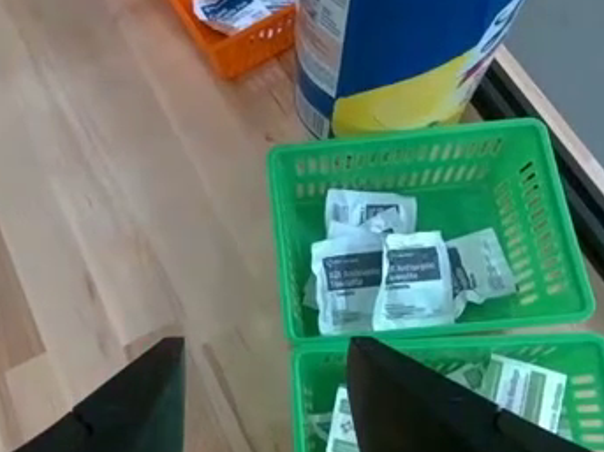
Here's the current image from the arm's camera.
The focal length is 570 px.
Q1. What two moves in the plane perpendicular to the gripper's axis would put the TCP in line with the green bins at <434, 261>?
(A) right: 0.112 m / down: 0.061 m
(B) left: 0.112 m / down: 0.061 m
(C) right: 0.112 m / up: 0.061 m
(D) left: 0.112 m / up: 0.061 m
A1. A

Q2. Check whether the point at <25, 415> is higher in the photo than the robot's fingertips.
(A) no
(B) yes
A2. A

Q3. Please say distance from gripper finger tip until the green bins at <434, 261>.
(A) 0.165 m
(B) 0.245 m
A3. B

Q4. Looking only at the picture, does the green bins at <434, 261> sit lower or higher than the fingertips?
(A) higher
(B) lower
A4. A

